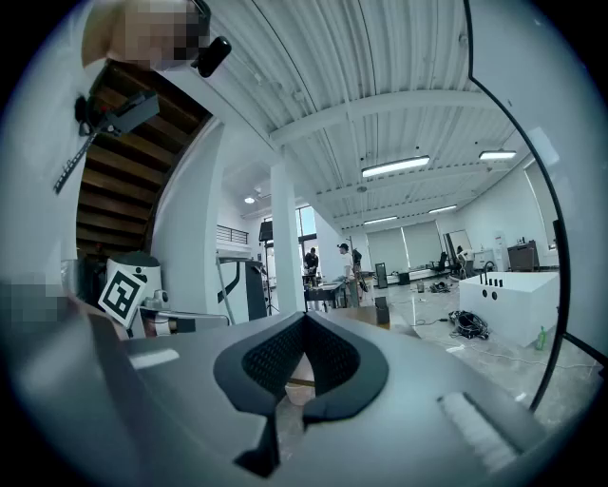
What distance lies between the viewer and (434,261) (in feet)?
13.36

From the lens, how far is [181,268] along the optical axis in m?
0.98

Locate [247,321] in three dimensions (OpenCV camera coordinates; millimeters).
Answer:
(-594, 812, 1291)

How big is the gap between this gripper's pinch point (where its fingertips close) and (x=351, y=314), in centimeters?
118.1

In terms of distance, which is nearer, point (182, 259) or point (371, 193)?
point (182, 259)

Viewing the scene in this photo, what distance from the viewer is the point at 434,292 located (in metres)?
3.00

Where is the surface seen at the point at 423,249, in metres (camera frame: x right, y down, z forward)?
(4.205, 0.300, 4.294)

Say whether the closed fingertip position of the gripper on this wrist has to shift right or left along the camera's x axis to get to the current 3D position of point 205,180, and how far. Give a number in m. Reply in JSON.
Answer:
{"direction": "left", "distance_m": 0.836}

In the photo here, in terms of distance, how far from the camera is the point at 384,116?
1359 millimetres

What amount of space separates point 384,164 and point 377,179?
0.92m

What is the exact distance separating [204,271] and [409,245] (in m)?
5.78

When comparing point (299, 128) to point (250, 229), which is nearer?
point (299, 128)

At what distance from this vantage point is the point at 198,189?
104.2 cm

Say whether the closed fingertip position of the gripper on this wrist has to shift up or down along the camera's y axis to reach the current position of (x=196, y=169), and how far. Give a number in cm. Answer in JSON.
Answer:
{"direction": "up", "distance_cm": 78.5}

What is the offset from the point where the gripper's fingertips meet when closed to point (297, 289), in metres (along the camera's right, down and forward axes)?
(-0.080, 0.470, 1.395)

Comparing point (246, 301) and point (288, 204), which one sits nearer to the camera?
point (246, 301)

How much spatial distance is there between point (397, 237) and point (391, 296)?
225.2 cm

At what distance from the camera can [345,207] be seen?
13.943 ft

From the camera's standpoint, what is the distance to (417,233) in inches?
174.82

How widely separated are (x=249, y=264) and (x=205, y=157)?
1.21 metres

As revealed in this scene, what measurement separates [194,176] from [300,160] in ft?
5.30

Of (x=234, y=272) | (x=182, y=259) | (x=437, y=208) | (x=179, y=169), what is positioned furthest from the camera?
(x=437, y=208)

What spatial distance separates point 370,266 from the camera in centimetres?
517.7

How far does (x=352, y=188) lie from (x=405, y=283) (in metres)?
4.18

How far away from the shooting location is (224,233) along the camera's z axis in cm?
728.1

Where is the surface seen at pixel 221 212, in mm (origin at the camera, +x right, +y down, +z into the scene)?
(-4700, -1608, 7273)

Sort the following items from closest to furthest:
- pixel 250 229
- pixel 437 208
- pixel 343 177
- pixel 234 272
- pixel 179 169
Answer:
pixel 234 272 < pixel 179 169 < pixel 343 177 < pixel 437 208 < pixel 250 229
